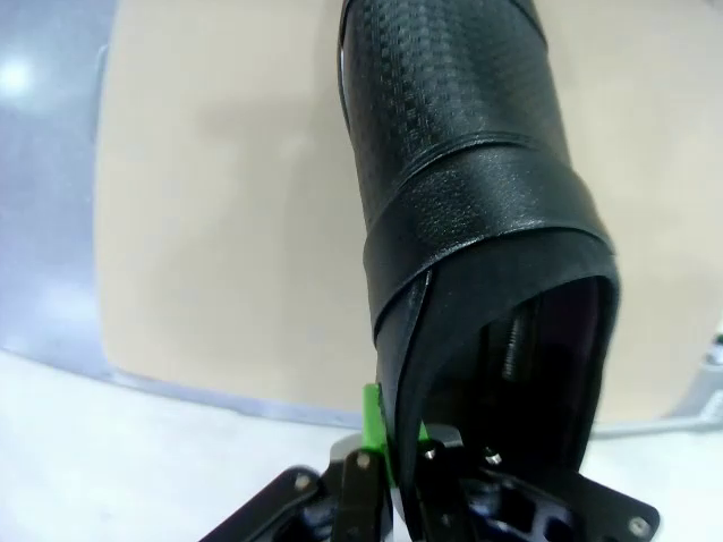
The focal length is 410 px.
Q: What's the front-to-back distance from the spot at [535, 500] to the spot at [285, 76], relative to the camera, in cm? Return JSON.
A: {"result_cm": 13.6}
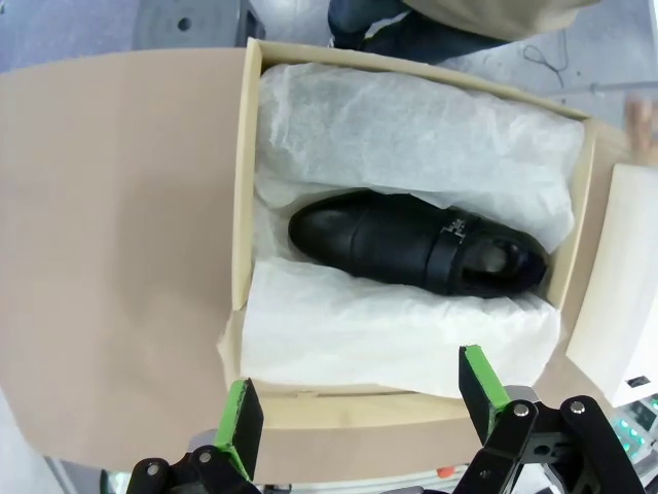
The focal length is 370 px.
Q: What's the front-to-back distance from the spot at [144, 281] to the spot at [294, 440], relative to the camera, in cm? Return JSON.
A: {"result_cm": 10.6}
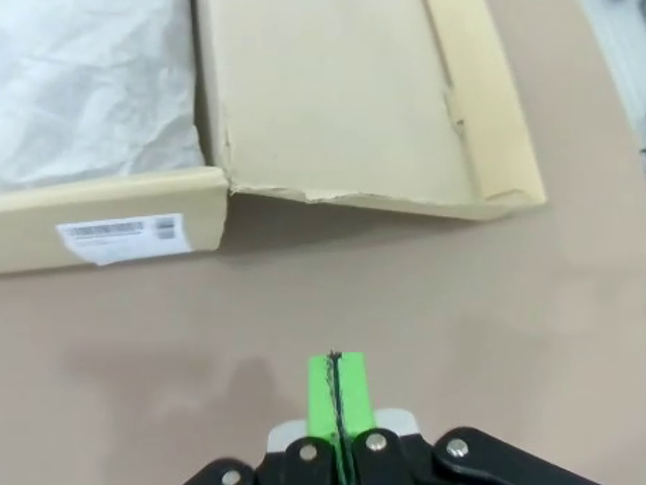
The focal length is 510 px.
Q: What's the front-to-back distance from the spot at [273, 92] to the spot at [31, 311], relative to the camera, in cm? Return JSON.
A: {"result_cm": 4.9}
